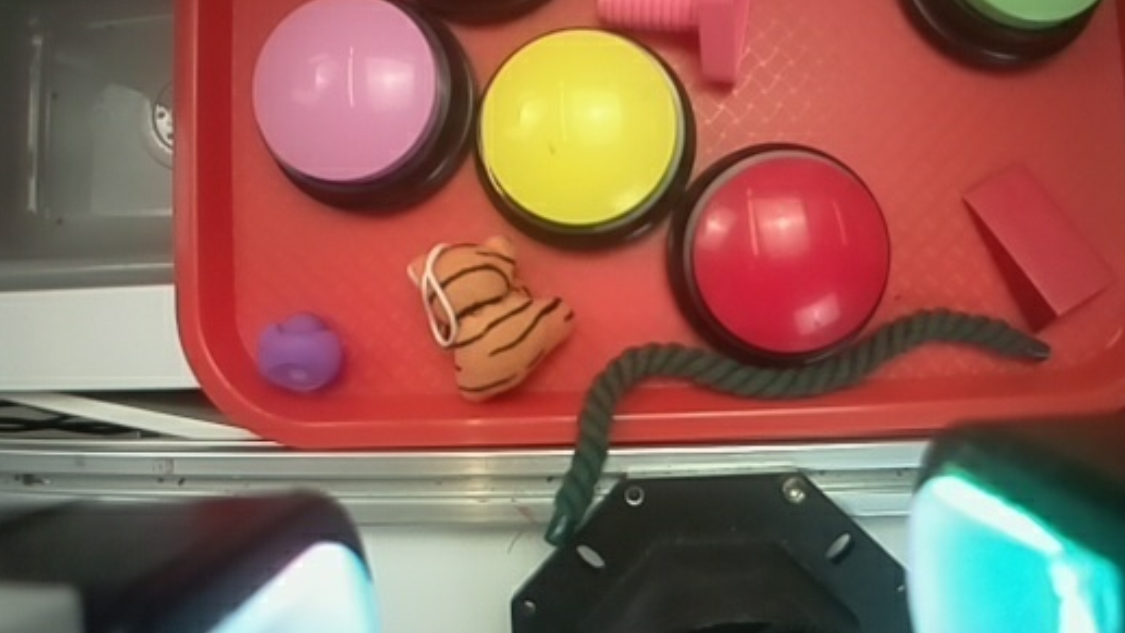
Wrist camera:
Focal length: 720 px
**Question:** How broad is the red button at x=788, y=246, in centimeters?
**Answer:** 7.9 centimeters

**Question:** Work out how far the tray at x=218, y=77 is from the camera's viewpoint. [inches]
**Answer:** 11.6 inches

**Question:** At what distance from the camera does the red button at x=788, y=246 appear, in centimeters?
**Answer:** 25.7 centimeters

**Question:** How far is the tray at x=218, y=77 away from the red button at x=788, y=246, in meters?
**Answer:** 0.246 meters

